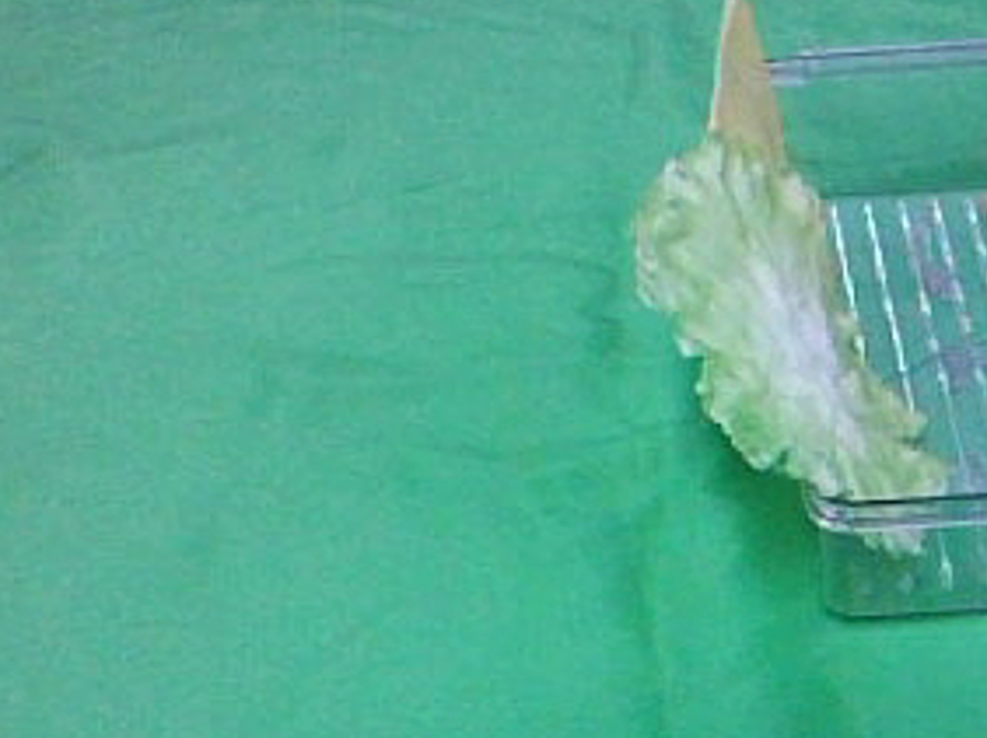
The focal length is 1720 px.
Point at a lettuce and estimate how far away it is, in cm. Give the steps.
Location: (733, 243)
Endpoints: (688, 155), (848, 497)
Size in the image = sqrt((848 - 688)**2 + (497 - 155)**2) = 378 px
Physical size ~ 9.8 cm
Distance from the camera = focal length * physical size / size in the image = 1720 * 9.8 / 378 = 44.6 cm
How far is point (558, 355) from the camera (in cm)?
51.7
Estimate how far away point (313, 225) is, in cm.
55.9
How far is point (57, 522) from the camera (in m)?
0.476
